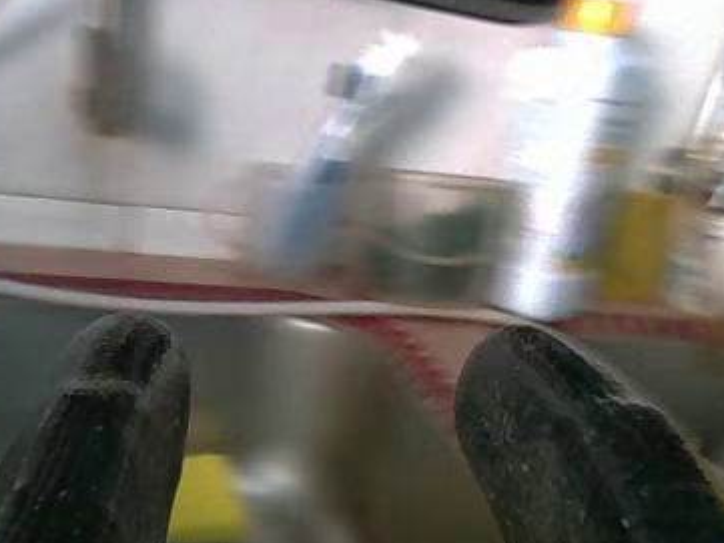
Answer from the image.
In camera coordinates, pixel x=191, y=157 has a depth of 23 inches.
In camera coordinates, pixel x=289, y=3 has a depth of 22 inches.
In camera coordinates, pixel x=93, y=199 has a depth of 22 inches.
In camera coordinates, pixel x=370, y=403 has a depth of 20 inches.
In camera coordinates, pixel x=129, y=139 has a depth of 22 inches.
